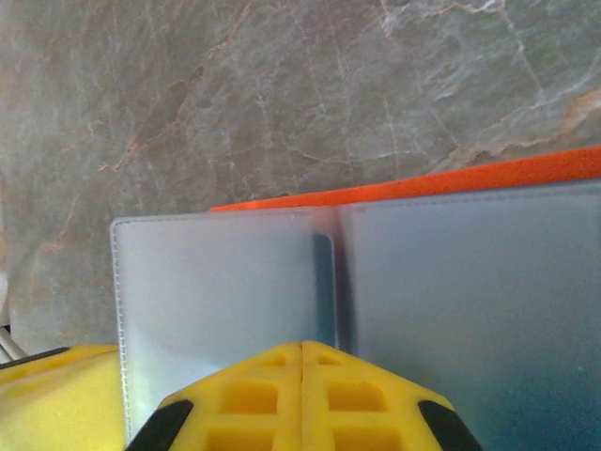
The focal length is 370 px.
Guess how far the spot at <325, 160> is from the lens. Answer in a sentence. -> The distance between the lens and the spot at <325, 160> is 11.2 centimetres.
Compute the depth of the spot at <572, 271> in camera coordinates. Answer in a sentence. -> In this image, the depth of the spot at <572, 271> is roughly 6.5 centimetres.
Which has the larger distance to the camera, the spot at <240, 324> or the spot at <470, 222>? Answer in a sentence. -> As for the spot at <240, 324> and the spot at <470, 222>, the farther away is the spot at <240, 324>.
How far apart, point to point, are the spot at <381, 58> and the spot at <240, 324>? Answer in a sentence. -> distance from the spot at <381, 58> to the spot at <240, 324> is roughly 8.1 centimetres
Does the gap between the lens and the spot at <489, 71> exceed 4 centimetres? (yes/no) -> yes
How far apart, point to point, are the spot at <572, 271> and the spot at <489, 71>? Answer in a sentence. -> The 3D distance between the spot at <572, 271> and the spot at <489, 71> comes to 4.5 centimetres.
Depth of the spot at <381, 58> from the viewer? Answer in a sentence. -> The camera sees the spot at <381, 58> at a depth of 9.7 centimetres.
